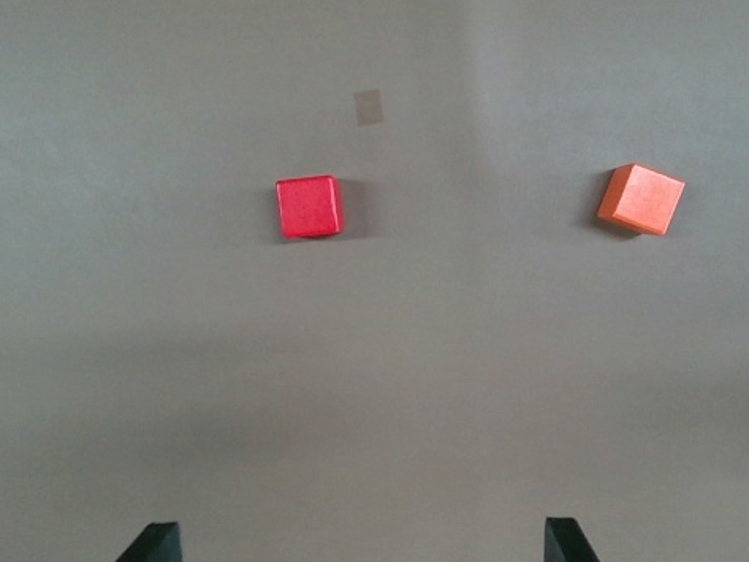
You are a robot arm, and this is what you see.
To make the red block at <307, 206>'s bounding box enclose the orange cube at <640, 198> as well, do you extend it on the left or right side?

Right

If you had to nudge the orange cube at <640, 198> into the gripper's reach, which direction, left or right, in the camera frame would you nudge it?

Left

